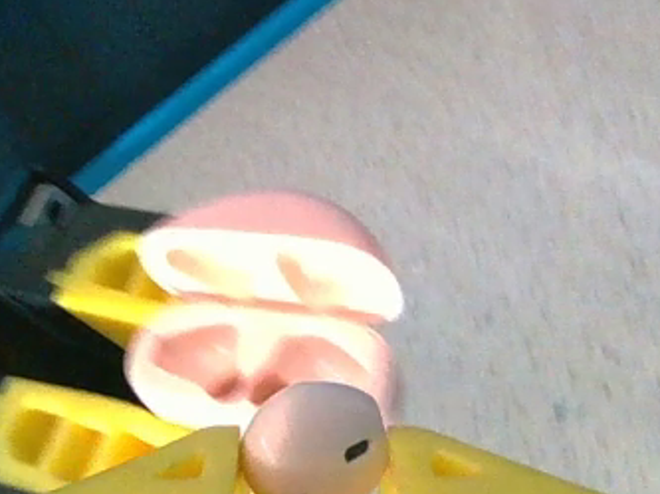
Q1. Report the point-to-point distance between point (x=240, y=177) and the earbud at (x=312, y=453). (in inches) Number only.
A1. 20.3

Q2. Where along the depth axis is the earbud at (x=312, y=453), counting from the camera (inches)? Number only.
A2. 3.3

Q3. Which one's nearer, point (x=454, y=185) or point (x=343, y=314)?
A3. point (x=343, y=314)

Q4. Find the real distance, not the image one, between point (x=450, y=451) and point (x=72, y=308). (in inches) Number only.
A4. 4.1

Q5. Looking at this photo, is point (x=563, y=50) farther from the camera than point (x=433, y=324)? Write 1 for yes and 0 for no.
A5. 1

